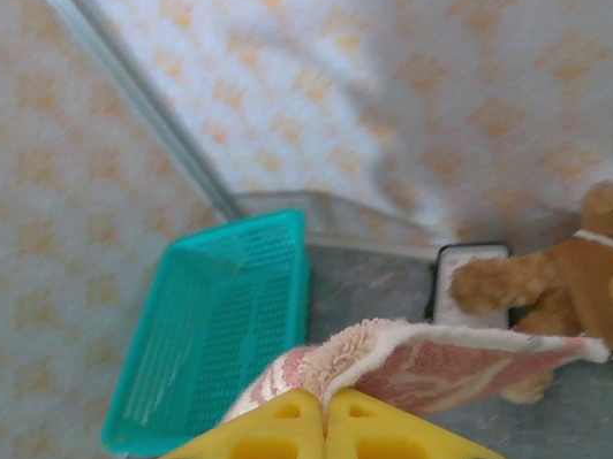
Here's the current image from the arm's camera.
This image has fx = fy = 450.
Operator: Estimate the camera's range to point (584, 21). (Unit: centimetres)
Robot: Approx. 37.2 centimetres
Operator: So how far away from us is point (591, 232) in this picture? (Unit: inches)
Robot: Approx. 19.1 inches
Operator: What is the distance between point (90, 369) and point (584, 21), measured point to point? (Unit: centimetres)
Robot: Approx. 75.0 centimetres
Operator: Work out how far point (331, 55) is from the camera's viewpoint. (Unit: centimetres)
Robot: Approx. 51.8 centimetres
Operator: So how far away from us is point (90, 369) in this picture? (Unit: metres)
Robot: Approx. 0.684 metres
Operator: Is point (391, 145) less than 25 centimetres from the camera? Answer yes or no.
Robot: No
